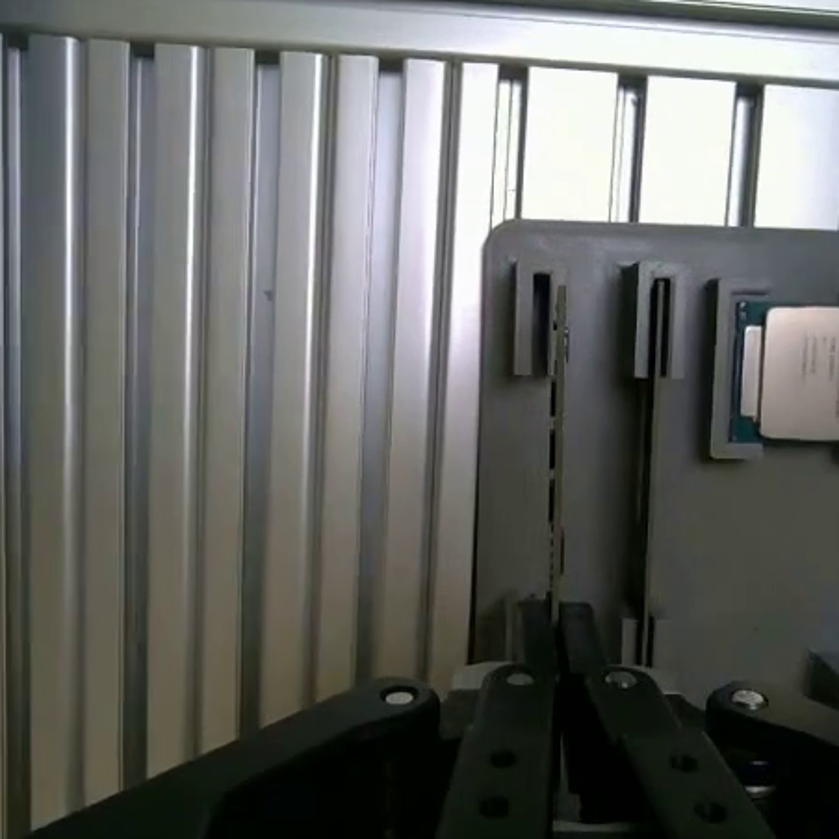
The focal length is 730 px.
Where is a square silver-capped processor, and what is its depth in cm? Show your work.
Location: (821, 349)
Opposite edges: (815, 440), (824, 306)
Size in the image = sqrt((824 - 815)^2 + (440 - 306)^2) = 134 px
Real size ≈ 4.2 cm
Distance = focal length * real size / size in the image = 730 * 4.2 / 134 = 22.9 cm
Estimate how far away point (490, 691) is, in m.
0.106
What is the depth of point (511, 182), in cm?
24.4
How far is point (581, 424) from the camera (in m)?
0.242
